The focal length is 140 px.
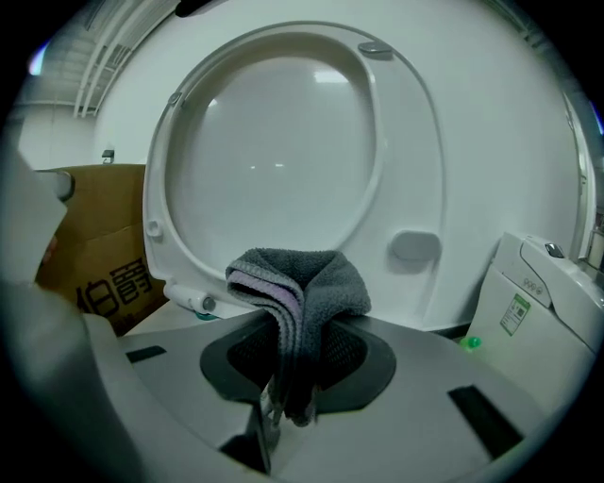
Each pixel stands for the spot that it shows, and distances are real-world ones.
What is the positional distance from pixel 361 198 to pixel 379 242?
4.1 cm

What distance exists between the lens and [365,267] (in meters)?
0.12

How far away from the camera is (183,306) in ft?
0.51

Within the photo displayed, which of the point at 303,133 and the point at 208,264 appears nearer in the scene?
the point at 303,133

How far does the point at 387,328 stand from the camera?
63 millimetres

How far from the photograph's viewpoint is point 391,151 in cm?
9.7

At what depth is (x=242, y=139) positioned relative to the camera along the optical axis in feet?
0.42

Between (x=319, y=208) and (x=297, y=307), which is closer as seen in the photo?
(x=297, y=307)

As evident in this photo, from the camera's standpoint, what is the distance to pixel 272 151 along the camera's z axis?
12.6 cm

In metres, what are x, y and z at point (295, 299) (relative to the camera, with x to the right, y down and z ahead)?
(-0.004, 0.038, 0.083)

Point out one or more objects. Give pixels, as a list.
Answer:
- grey cloth [303, 283]

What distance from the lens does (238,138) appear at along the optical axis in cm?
13.0

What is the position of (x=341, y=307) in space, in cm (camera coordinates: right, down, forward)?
(2.3, 4.1, 7.8)

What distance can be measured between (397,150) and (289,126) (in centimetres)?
10.2

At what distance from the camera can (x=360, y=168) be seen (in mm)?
111

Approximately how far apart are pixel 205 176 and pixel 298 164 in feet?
0.37

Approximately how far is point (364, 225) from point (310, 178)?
64 millimetres

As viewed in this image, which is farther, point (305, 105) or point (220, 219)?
point (220, 219)
